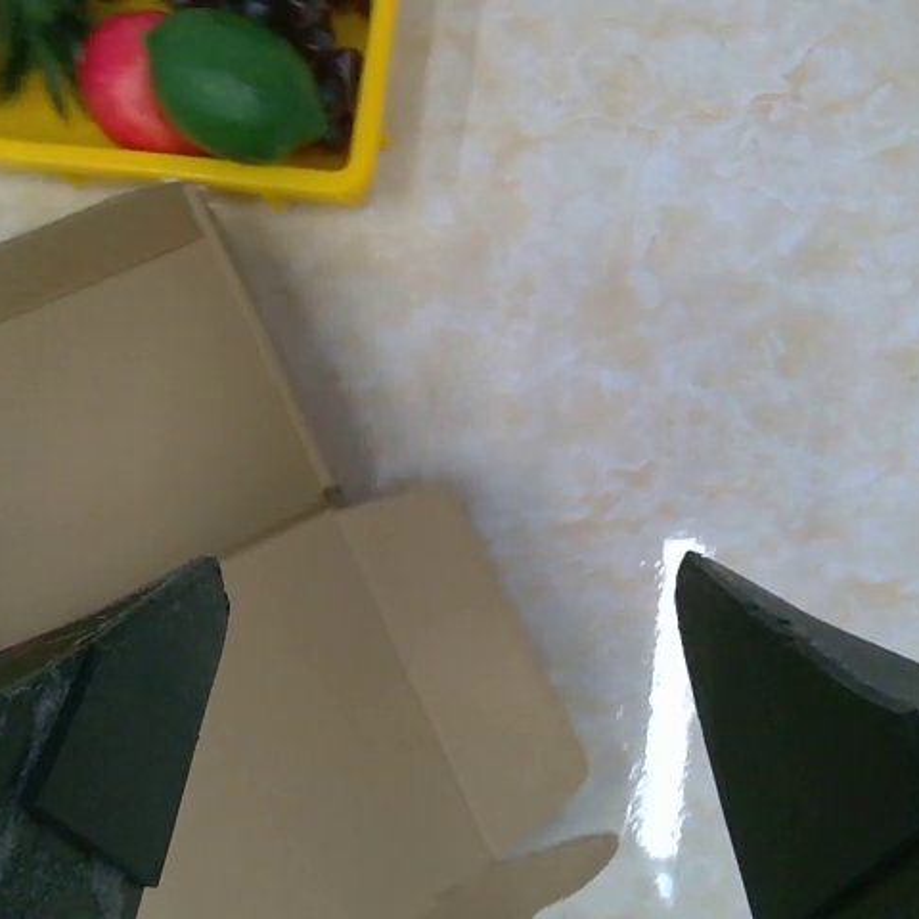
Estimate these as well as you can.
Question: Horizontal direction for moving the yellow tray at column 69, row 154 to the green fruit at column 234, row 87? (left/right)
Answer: right

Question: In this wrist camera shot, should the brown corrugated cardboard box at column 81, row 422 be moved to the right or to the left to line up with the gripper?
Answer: right

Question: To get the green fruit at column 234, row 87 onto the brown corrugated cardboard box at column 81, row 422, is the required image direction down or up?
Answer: down

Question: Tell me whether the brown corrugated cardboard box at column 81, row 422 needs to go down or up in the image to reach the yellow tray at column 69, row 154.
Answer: up

